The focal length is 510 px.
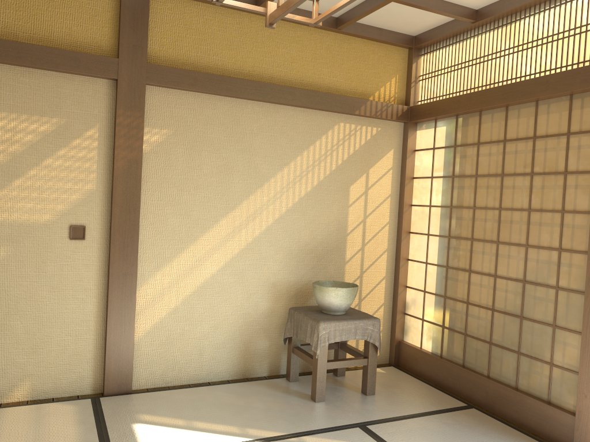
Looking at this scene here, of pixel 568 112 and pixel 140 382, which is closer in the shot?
pixel 568 112

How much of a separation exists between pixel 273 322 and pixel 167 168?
4.96ft

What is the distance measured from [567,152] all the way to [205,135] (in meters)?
2.51

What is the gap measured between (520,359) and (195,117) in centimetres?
291

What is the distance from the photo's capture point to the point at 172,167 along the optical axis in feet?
12.4

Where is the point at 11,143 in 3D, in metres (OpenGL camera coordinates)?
(-1.85, 0.51, -3.34)

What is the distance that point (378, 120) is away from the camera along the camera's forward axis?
456cm

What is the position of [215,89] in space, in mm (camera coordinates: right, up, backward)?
(-595, 988, -3834)

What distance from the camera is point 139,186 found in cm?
363

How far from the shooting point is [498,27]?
383 centimetres

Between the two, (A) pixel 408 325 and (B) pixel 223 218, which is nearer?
(B) pixel 223 218

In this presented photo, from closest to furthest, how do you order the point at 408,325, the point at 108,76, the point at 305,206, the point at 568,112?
the point at 568,112 < the point at 108,76 < the point at 305,206 < the point at 408,325

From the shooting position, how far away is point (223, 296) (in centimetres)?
402

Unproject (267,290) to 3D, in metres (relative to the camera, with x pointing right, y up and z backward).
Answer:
(-0.22, -0.57, -4.18)

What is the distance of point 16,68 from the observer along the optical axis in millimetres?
3329

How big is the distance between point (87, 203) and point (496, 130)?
9.89ft

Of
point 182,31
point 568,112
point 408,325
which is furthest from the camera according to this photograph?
point 408,325

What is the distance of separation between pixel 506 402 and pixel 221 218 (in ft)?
8.08

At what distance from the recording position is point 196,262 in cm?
391

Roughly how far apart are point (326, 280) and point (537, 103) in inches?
83.6

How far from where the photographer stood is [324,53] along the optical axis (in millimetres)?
4288

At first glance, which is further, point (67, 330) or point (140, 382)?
point (140, 382)

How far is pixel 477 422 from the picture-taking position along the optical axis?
3.50m
